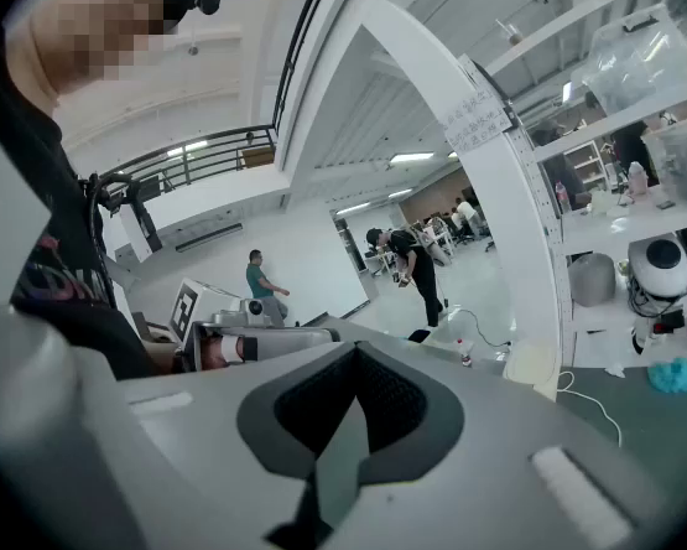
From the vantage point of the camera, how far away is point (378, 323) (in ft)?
11.195

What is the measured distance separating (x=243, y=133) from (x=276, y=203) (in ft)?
5.114

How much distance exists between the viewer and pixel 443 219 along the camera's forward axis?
4597mm

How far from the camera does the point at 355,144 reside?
103.52 inches

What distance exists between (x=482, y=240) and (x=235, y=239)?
5929mm

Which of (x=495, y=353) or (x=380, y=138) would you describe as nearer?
(x=495, y=353)

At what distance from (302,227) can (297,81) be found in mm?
3061

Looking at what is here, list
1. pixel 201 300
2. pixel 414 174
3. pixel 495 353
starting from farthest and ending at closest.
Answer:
pixel 414 174 > pixel 495 353 > pixel 201 300

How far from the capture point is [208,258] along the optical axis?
3.344 m

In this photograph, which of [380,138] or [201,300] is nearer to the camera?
[201,300]

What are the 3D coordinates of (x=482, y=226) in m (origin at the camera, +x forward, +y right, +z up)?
(3.943, 3.543, 1.179)

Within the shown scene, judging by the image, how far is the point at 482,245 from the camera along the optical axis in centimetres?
409.0

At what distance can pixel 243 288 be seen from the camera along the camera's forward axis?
11.779ft

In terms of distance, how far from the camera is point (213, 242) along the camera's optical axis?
339.5 centimetres

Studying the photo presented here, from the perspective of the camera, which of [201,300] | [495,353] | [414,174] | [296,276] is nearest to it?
[201,300]

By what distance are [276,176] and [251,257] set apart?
1656 millimetres

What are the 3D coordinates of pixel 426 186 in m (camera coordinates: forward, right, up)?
(4.714, 2.396, 2.537)

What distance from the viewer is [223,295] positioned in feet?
0.688

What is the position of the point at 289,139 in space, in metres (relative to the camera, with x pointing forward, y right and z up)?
(1.990, -0.729, 1.706)

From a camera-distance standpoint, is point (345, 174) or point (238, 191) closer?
point (238, 191)

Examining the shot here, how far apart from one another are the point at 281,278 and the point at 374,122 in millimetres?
3347

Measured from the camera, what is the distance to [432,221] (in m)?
4.715

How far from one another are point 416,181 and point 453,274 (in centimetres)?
299.3
